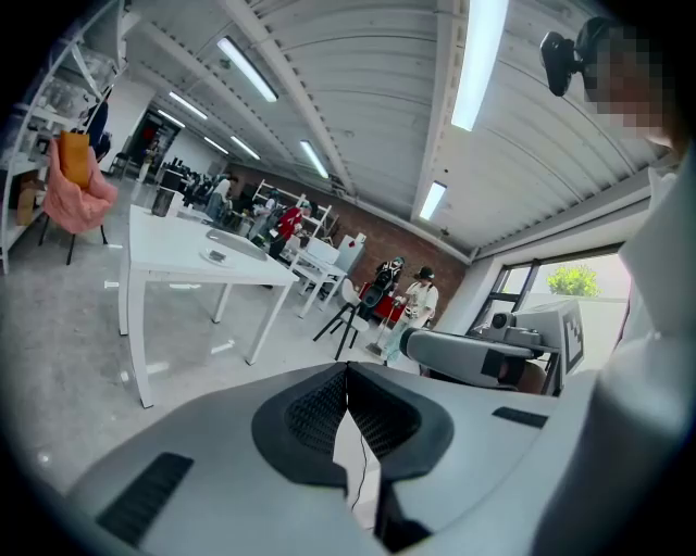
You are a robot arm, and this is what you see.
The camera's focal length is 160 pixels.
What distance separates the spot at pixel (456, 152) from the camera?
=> It's 1.55 m away.
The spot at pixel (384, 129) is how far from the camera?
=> 1.86 m from the camera.
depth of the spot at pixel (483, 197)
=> Somewhere near 1.93 m.
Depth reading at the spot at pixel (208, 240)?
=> Roughly 0.65 m.
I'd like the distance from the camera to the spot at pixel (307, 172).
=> It's 4.40 m away.
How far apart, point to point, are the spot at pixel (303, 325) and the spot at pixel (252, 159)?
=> It's about 6.35 m.
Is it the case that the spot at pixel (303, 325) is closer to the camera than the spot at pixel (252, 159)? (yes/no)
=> yes
